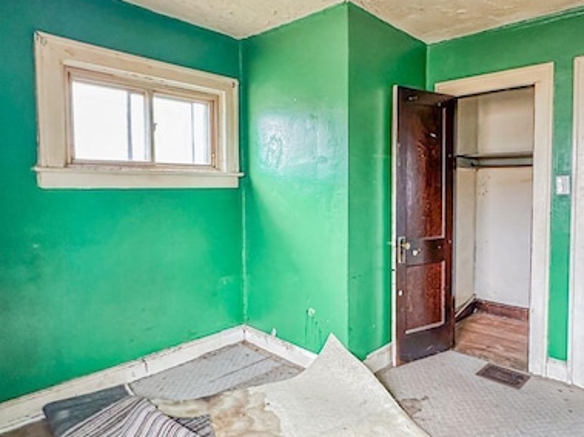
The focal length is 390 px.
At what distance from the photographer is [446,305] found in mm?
2939

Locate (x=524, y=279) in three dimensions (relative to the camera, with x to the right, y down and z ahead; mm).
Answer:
(2259, 583, 3543)

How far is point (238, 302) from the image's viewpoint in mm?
3254

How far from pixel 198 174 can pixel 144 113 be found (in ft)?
1.78

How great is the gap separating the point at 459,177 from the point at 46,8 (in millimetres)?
3385

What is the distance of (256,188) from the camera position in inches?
123

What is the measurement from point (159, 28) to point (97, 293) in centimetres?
179

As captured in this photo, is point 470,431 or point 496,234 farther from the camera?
point 496,234

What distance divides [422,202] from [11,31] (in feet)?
8.71

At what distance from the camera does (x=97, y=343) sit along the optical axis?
8.37 feet

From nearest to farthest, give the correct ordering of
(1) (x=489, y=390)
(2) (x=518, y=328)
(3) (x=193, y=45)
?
(1) (x=489, y=390)
(3) (x=193, y=45)
(2) (x=518, y=328)

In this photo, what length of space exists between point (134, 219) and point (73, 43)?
3.58ft

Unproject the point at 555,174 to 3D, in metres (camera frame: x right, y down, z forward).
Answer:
(1.76, -0.29, 2.40)

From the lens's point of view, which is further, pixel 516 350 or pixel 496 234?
pixel 496 234

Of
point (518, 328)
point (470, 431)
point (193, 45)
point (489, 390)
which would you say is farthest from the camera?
point (518, 328)

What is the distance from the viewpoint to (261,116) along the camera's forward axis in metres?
3.02

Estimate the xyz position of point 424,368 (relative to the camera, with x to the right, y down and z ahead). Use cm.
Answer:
(95, 106, 269)

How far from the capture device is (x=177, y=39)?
9.09 ft

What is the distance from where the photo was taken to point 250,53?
10.0 ft

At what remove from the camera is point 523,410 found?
7.03ft

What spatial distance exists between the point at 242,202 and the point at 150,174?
0.79 meters

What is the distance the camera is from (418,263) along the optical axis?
2.76m

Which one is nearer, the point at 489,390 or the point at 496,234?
the point at 489,390
